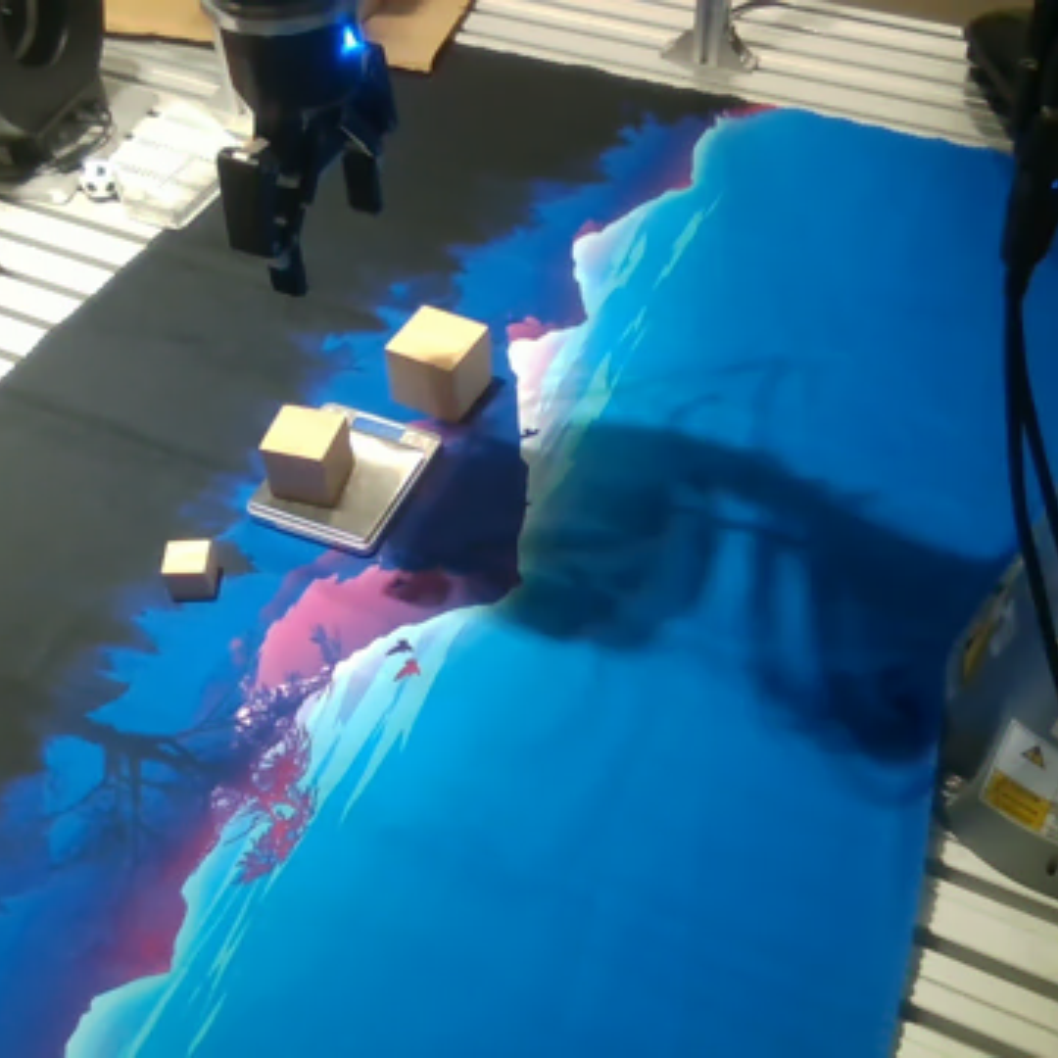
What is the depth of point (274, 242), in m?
0.756
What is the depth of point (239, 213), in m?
0.745
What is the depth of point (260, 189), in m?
0.728
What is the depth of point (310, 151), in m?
0.756
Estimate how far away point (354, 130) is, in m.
0.788
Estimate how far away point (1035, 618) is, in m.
0.697
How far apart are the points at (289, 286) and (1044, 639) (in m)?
0.462
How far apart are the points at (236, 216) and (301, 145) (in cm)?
5.3
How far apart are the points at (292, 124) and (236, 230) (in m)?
0.066
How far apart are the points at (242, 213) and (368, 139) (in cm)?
10.6
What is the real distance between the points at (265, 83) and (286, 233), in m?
0.085
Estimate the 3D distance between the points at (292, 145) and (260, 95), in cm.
3.3
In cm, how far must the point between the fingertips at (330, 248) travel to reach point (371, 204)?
4.4
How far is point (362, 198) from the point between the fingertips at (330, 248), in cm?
4.4
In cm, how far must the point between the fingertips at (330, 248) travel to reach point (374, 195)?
4.6
